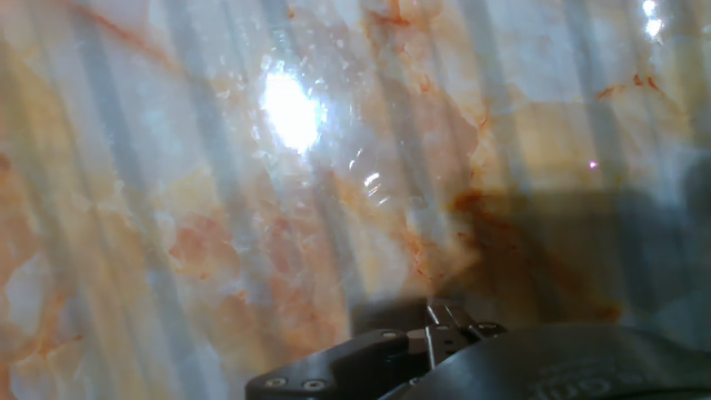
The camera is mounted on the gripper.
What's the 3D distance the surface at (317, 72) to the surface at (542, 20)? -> 10.8 centimetres.
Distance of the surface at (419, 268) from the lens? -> 24.7 centimetres.
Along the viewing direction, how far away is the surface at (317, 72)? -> 24.0 centimetres.
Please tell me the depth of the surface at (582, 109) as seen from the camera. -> 23.9 centimetres.
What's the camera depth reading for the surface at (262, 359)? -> 25.3 centimetres.
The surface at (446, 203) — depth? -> 24.4 centimetres.
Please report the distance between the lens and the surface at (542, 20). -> 23.6 centimetres.
